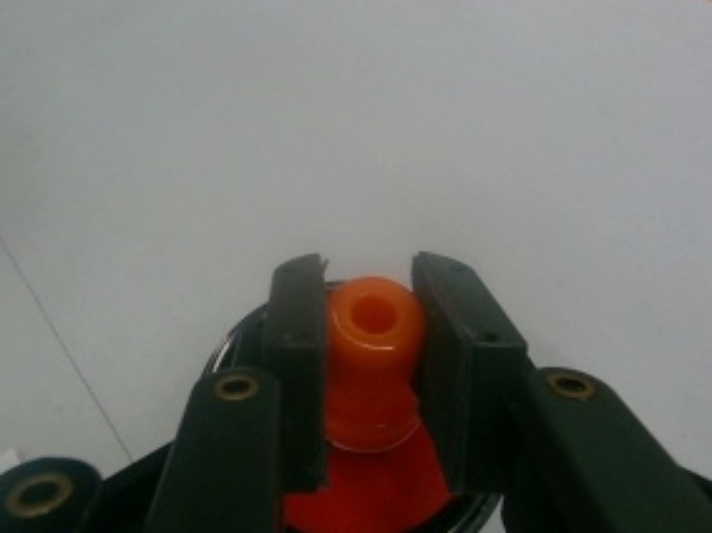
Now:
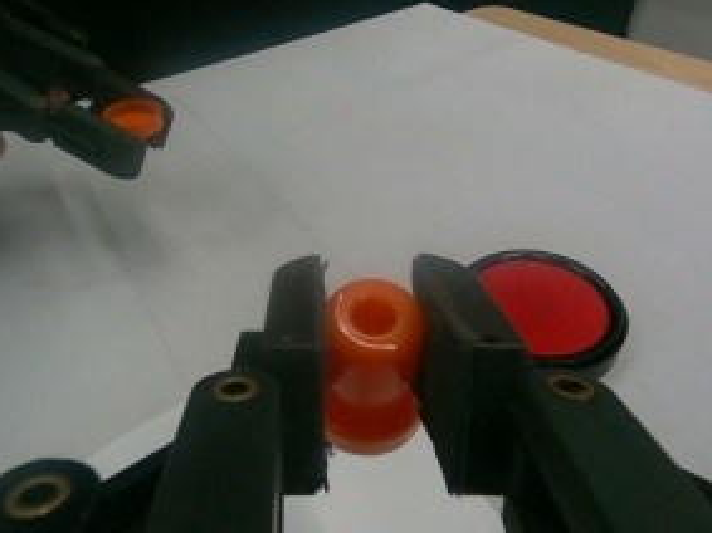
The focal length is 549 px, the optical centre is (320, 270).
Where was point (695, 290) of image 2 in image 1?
[621, 323]
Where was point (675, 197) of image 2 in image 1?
[585, 145]
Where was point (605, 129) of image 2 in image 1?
[486, 34]
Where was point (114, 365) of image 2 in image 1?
out of view
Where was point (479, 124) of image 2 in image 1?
[308, 33]
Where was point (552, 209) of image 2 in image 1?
[403, 178]
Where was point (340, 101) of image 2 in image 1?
[110, 3]
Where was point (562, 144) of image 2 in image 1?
[425, 61]
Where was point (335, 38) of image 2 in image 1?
out of view
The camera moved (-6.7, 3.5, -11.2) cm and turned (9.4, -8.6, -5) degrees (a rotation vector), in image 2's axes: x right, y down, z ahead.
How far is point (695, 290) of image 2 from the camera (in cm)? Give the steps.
In image 1: (621, 323)
Lens distortion: small
Corrected for the turn = (621, 323) rotated by (-9.4, 8.6, 5) degrees = (742, 461)
Disparity in y = 461 - 290 = 171 px
Pixels from centre = 461 - 270 = 191 px
Depth = (focal length * move down - pixels from centre * move ahead) / disparity = (549 * 3.5 - 191 * (-11.2)) / 171 = (1921.5 - (-2139.2)) / 171 = 4060.7 / 171 = 23.7 cm
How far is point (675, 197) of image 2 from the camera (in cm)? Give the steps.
In image 1: (585, 145)
Lens distortion: small
Corrected for the turn = (585, 145) rotated by (-9.4, 8.6, 5) degrees = (695, 259)
Disparity in y = 259 - 197 = 62 px
Pixels from centre = 259 - 270 = -11 px
Depth = (focal length * move down - pixels from centre * move ahead) / disparity = (549 * 3.5 - (-11) * (-11.2)) / 62 = (1921.5 - 123.2) / 62 = 1798.3 / 62 = 29.0 cm
